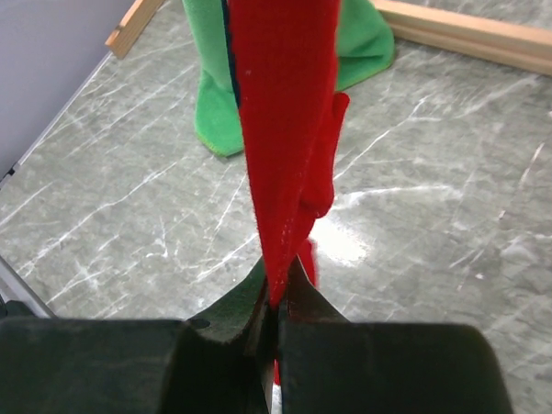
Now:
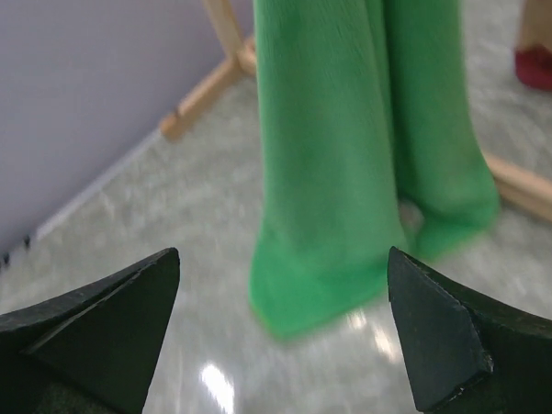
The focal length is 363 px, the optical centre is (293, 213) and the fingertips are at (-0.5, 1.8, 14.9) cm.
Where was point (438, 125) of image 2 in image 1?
out of view
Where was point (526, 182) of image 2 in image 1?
[414, 12]
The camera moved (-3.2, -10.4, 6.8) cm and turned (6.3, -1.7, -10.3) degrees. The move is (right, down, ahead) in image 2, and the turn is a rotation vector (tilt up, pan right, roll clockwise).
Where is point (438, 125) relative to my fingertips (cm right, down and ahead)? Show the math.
Match in image 1: out of view, so can't triangulate
Estimated depth ≈ 24.3 cm
Right of the camera = (x - centre x) × depth / focal length = (438 - 293) × 24.3 / 363 = 9.7 cm
Down from the camera = (y - centre y) × depth / focal length = (125 - 213) × 24.3 / 363 = -5.9 cm
From the fingertips = (right, down, depth) - fingertips = (9.7, -5.9, 24.3) - (-0.5, 1.8, 14.9) = (10.2, -7.7, 9.4) cm
Would the fingertips close on that exact spot? no
